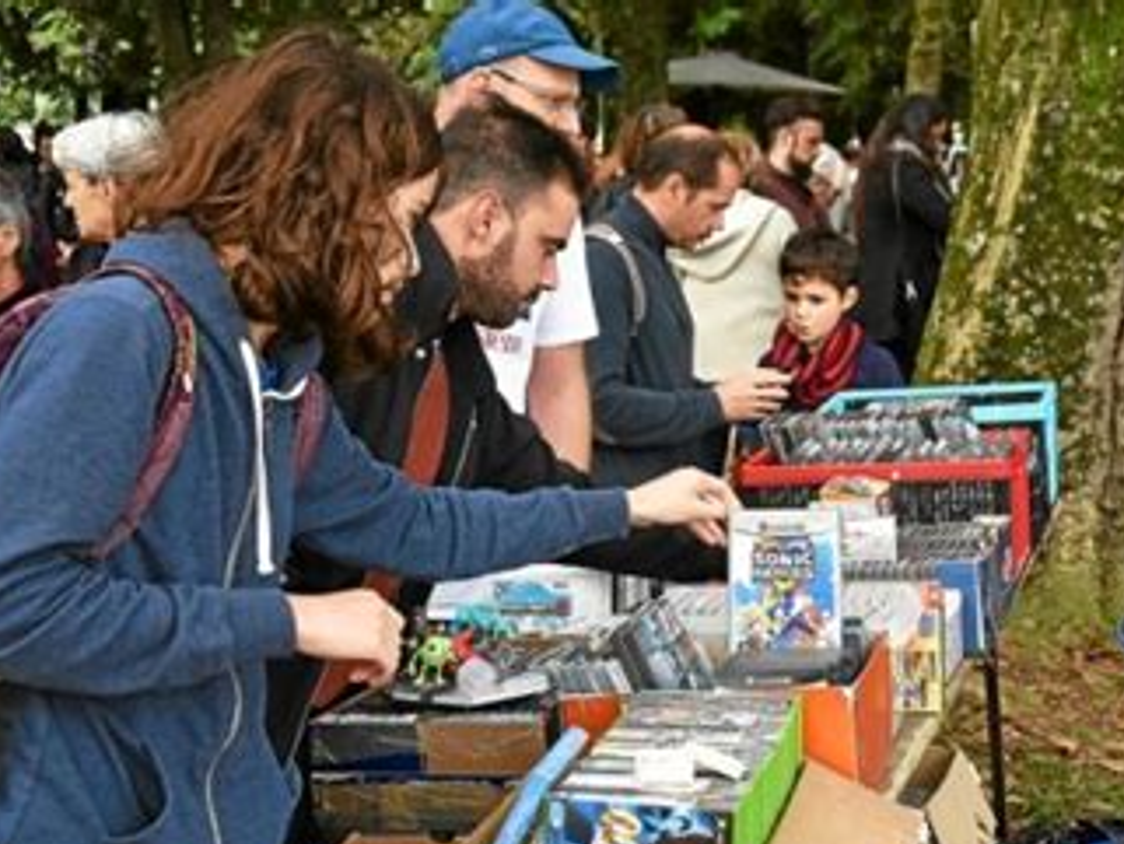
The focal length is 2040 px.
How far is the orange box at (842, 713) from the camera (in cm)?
295.7
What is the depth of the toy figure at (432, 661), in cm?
329.5
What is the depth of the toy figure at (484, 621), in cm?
371.5
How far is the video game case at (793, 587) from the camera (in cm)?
338.1
